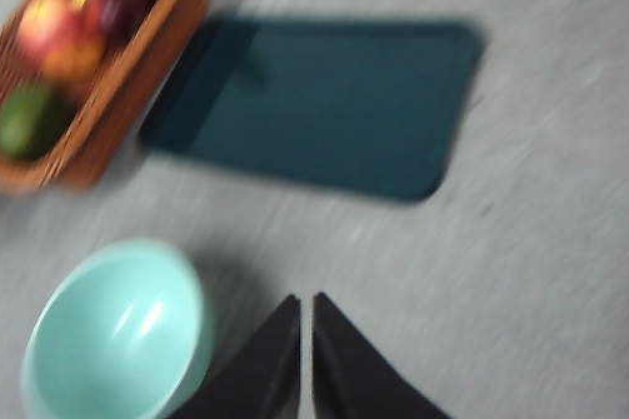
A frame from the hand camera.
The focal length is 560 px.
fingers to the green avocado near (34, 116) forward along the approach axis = 36.9 cm.
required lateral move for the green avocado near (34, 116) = Left.
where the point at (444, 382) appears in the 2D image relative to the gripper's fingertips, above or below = Below.
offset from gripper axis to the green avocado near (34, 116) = Left by 23.1 cm / down by 5.6 cm.
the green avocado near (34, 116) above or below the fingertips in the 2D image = Above.
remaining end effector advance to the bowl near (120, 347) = 21.4 cm.
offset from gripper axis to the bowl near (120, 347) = Left by 12.5 cm / down by 17.6 cm.
